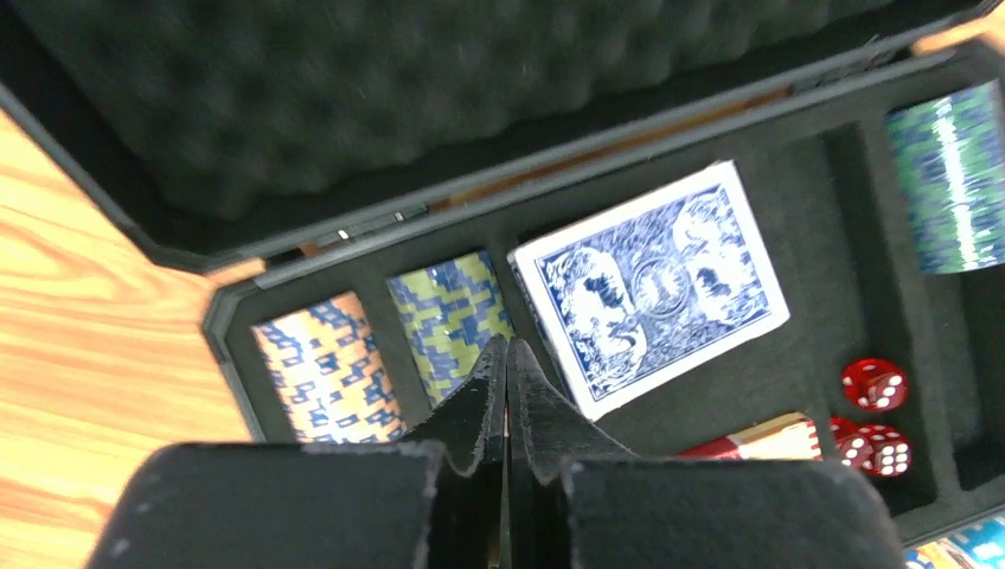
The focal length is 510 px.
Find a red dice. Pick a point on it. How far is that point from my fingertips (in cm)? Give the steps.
Where the fingertips would meet: pixel (507, 349), depth ≈ 14.9 cm
Red dice: pixel (874, 379), depth ≈ 22.2 cm
Ahead = object depth - fingertip depth = 22.2 - 14.9 = 7.3 cm
Right of the fingertips ≈ 16.0 cm
Down from the fingertips ≈ 2.2 cm
Total distance = √(ahead² + right² + down²) = √(7.3² + 16.0² + 2.2²) = 17.7 cm
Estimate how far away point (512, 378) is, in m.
0.109
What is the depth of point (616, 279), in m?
0.187
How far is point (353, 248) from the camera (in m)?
0.186
